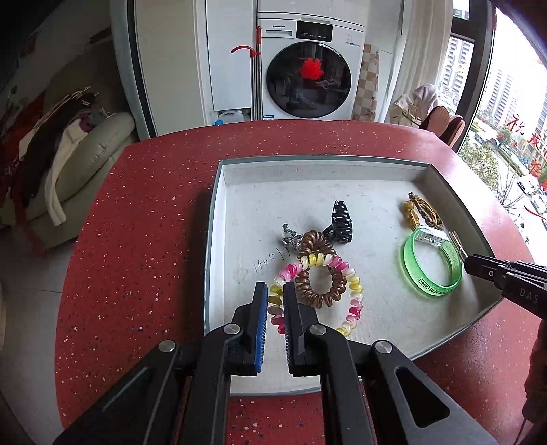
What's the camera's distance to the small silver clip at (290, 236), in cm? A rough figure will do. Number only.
18
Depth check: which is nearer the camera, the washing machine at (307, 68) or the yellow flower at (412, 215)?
yellow flower
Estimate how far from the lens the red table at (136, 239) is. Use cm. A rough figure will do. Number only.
19
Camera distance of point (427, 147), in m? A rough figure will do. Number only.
0.35
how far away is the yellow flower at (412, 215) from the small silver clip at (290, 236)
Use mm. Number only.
140
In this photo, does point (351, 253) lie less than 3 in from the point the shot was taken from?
no
